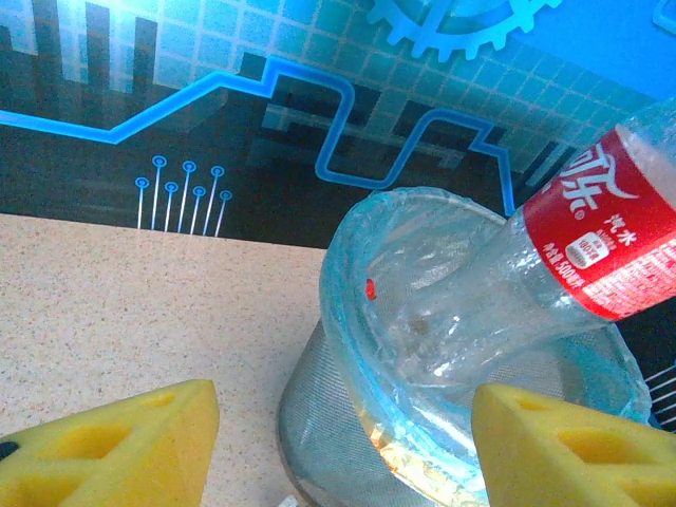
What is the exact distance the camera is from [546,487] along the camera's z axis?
0.201 ft

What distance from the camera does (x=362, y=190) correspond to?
0.64 m

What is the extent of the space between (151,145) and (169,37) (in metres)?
0.14

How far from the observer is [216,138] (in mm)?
521

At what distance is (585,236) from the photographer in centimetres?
15.2

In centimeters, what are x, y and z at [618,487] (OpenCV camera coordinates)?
(3.8, 3.2, 5.5)

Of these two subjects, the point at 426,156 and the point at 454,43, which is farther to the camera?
the point at 426,156

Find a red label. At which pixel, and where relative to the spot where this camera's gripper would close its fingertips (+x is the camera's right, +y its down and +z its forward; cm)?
[597,238], offset (9.3, -4.0, 5.6)

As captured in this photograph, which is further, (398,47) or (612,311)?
(398,47)

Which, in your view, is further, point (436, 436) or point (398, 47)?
point (398, 47)

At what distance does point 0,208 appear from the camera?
1.735 feet

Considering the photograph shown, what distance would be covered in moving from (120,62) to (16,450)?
47.2 cm

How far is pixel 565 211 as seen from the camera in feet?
0.52

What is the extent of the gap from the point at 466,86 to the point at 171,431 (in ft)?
1.85

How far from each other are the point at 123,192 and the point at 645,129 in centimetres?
57.1

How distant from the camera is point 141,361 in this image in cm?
47.4

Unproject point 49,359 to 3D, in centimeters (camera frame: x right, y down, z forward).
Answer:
(-31.2, 11.5, 43.9)

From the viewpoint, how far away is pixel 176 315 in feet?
1.74
